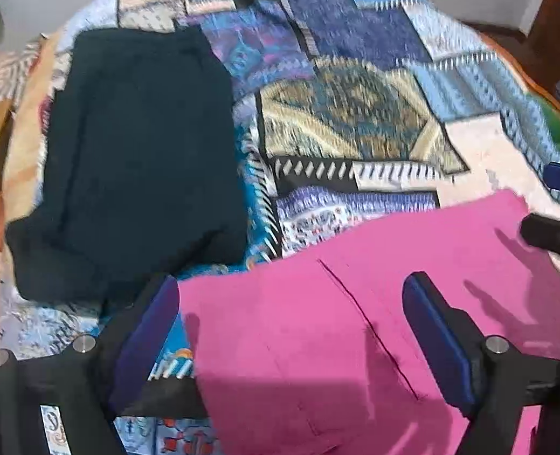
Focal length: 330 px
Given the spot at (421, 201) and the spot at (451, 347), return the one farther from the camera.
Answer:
spot at (421, 201)
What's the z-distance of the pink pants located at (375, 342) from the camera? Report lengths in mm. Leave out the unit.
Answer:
173
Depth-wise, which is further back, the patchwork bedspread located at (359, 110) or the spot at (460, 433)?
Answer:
patchwork bedspread located at (359, 110)
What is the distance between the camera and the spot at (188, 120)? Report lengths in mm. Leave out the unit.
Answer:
304
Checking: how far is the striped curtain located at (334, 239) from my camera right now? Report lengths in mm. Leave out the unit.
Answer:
striped curtain not visible
